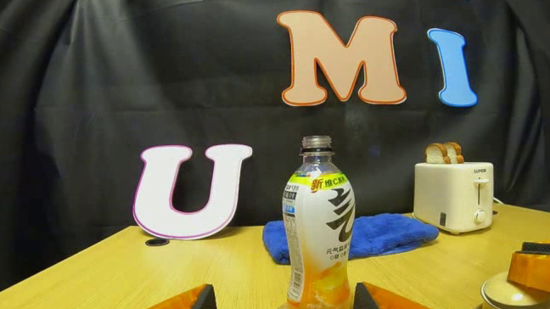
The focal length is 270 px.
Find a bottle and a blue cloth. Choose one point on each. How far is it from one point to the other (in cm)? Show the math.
Bottle: pixel (318, 195), depth ≈ 19.4 cm
Blue cloth: pixel (386, 233), depth ≈ 45.3 cm
Gap across the image ≈ 19.0 cm
Depth gap = 45.3 − 19.4 = 25.9 cm
Total distance = √(gap across the image² + depth gap²) = √(19.0² + 25.9²) = 32.1 cm
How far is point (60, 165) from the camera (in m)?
0.555
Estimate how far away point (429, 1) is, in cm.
69.4
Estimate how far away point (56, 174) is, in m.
0.549
